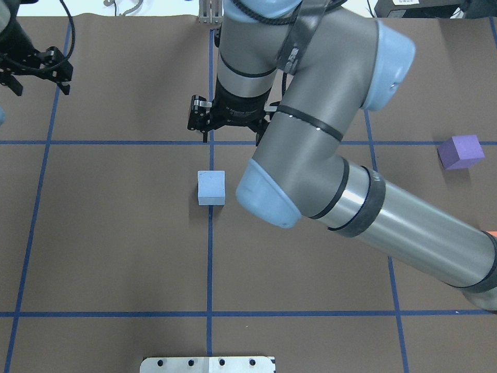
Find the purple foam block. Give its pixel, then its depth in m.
(458, 151), 0.835 m
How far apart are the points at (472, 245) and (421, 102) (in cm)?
65.7
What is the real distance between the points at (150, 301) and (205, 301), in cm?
11.5
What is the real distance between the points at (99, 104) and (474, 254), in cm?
84.6
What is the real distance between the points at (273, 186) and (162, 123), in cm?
61.7
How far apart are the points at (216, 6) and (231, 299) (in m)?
0.760
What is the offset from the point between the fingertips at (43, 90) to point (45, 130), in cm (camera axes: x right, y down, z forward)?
-10.1, 4.2, 21.9
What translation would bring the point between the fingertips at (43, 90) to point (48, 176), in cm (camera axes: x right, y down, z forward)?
-7.4, 15.7, 17.9
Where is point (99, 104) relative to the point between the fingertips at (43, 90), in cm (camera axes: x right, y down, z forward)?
2.2, -2.9, 25.3
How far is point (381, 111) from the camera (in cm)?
93.6
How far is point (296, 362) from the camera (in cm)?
72.7
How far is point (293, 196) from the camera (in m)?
0.360
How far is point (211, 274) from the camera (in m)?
0.788
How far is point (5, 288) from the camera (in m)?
0.767
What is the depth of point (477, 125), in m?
0.927
